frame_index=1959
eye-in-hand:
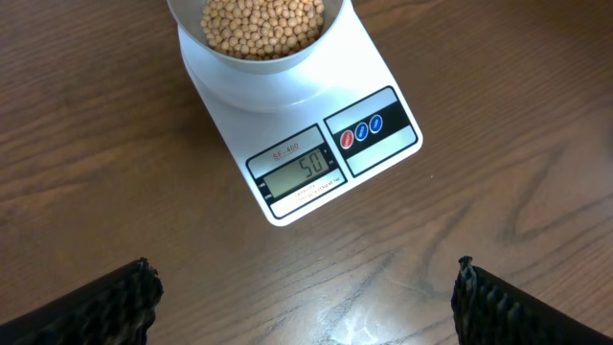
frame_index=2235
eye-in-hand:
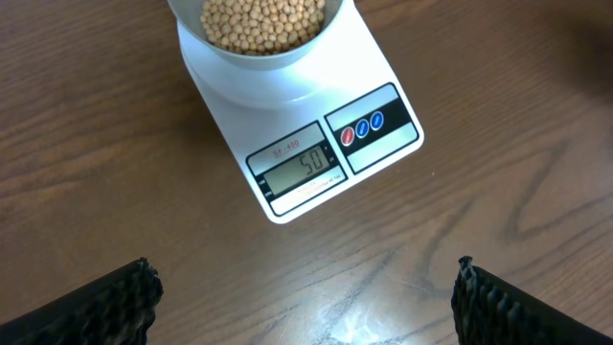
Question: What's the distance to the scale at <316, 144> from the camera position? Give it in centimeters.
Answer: 25.6

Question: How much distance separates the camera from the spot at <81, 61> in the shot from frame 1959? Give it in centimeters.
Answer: 27.0

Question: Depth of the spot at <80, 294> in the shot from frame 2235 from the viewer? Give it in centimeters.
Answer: 6.9

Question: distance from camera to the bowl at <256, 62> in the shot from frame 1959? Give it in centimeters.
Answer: 20.1

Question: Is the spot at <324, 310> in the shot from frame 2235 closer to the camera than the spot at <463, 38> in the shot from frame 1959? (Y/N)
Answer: Y

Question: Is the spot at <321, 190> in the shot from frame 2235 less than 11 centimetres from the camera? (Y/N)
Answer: N

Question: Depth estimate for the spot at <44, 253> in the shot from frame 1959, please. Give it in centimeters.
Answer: 24.9

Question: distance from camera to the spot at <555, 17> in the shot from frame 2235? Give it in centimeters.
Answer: 31.0

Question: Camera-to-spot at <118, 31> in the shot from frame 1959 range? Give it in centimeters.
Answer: 27.5

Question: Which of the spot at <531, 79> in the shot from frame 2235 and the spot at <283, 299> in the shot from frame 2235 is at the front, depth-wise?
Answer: spot at <283, 299> in the shot from frame 2235

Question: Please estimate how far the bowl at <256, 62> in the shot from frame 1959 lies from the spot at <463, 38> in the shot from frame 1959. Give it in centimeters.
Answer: 21.9

